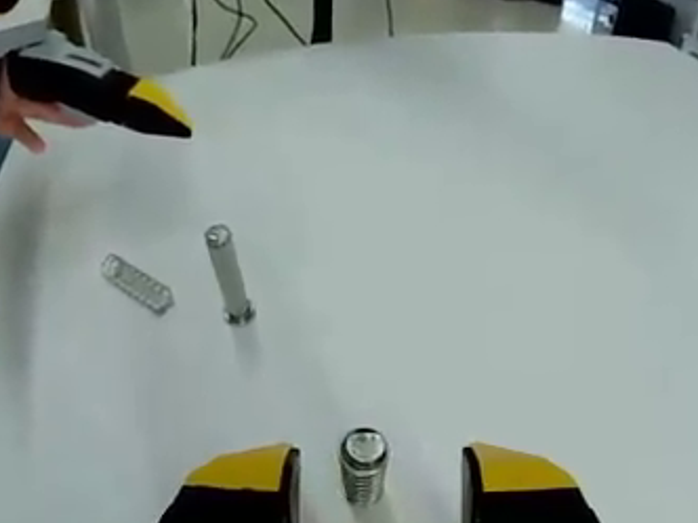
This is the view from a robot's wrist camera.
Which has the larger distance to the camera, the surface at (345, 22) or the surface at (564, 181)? the surface at (345, 22)
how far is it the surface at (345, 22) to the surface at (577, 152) 297.0 cm
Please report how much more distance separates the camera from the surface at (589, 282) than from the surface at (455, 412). 5.5 cm
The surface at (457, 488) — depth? 16.3 cm
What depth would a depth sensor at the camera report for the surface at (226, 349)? 21.1 cm
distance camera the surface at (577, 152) 34.9 cm
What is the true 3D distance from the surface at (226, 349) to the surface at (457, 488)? 12.6 cm
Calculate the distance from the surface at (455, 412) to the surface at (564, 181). 21.9 cm
